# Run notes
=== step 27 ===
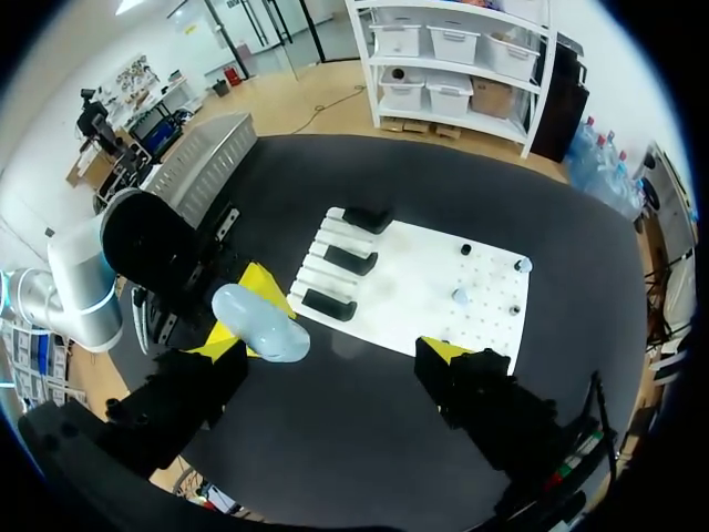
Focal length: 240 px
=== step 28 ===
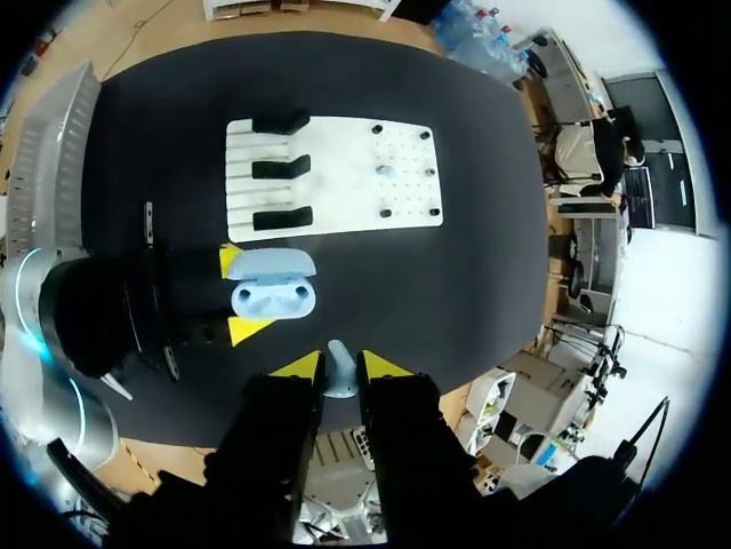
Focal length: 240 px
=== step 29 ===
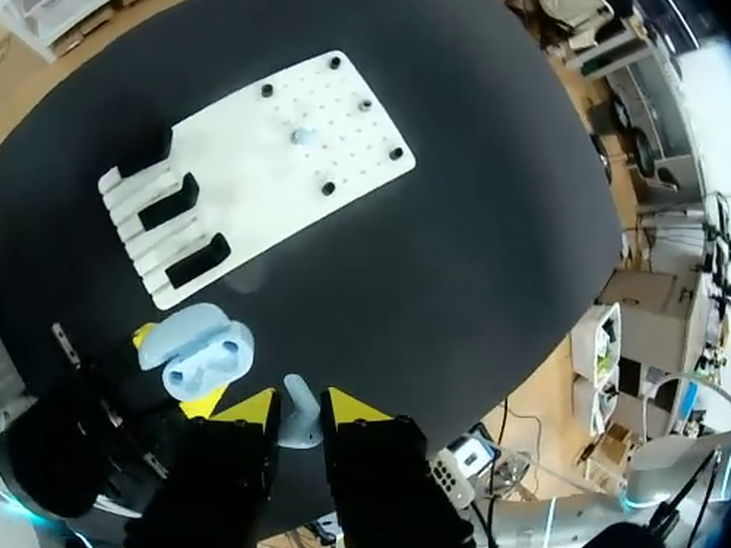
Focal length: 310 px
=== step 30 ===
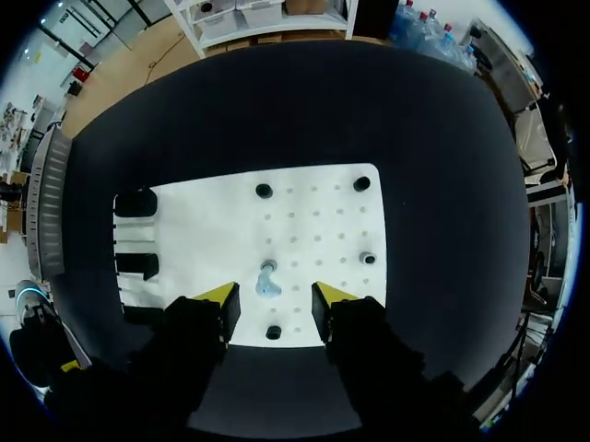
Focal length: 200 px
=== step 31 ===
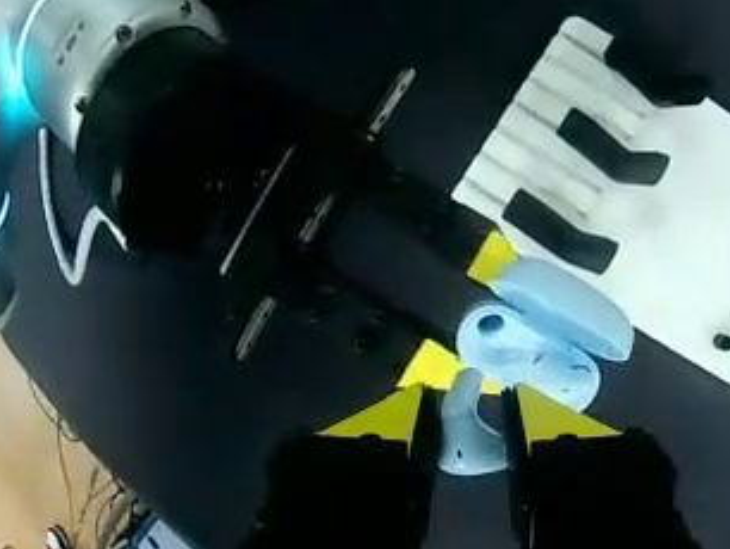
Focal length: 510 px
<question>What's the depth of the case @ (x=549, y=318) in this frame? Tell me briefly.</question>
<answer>About 144mm.</answer>
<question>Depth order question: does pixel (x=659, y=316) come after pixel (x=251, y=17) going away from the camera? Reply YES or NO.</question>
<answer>NO</answer>
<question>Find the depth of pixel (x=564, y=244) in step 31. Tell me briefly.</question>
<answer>About 270mm from the camera.</answer>
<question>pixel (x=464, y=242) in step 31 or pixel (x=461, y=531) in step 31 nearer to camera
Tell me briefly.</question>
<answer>Pixel (x=464, y=242) in step 31, it seems.</answer>
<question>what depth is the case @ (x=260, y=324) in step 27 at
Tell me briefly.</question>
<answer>The camera is 109mm from the case @ (x=260, y=324) in step 27.</answer>
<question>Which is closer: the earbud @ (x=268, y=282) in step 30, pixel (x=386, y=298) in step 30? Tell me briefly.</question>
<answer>Going with the earbud @ (x=268, y=282) in step 30.</answer>
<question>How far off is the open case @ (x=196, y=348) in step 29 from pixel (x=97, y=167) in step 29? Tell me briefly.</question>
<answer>Looks like 267mm.</answer>
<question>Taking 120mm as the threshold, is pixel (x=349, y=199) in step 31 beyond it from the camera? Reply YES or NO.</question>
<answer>YES</answer>
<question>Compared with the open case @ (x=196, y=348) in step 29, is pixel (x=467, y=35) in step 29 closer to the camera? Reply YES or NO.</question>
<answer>NO</answer>
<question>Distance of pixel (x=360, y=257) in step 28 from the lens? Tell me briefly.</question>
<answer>I'd estimate 317mm.</answer>
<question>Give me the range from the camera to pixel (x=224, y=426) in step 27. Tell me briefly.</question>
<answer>It's about 237mm away.</answer>
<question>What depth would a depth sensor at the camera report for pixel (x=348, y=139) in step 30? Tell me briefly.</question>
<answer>Somewhere near 162mm.</answer>
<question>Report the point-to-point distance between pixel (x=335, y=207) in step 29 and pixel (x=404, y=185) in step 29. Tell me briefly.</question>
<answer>That's roughly 78mm.</answer>
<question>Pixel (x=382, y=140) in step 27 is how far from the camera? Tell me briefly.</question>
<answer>Roughly 393mm.</answer>
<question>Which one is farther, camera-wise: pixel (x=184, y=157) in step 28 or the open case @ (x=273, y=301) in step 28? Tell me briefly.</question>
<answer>That's pixel (x=184, y=157) in step 28.</answer>
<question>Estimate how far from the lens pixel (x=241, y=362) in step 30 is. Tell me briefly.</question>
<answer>It's roughly 155mm from the lens.</answer>
